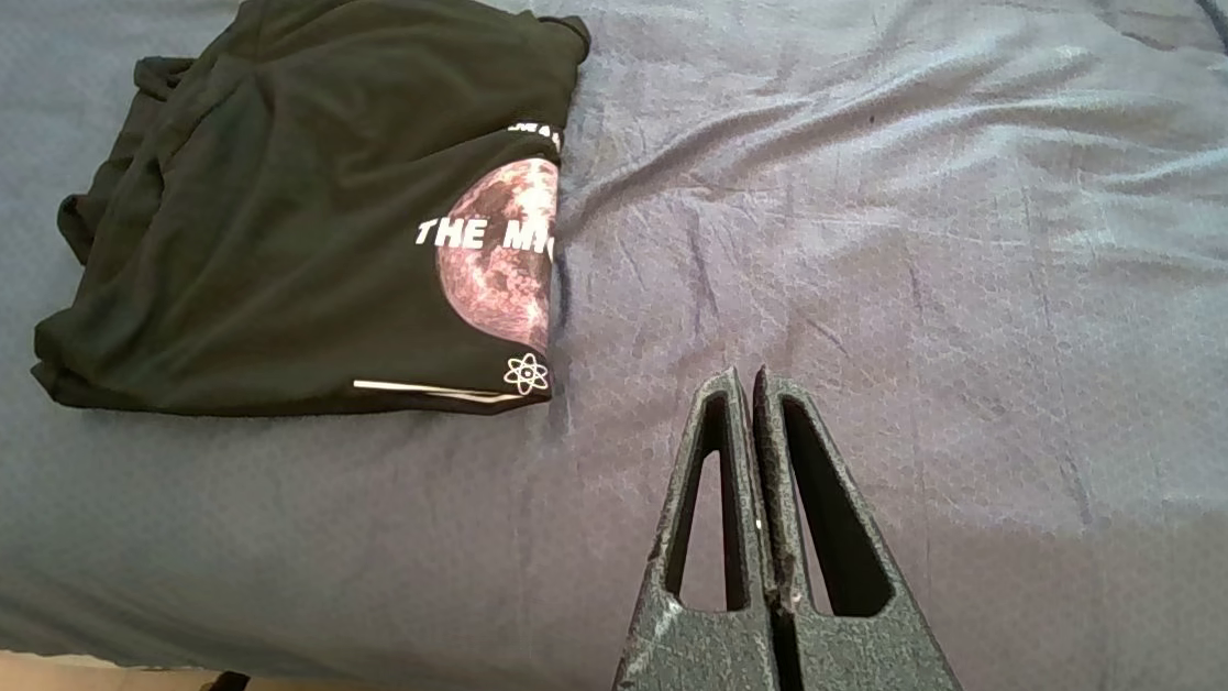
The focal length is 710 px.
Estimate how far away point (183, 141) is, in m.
0.407
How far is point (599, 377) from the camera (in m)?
0.351
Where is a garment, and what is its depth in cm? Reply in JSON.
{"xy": [301, 208], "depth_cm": 38.7}
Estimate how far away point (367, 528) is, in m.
0.322
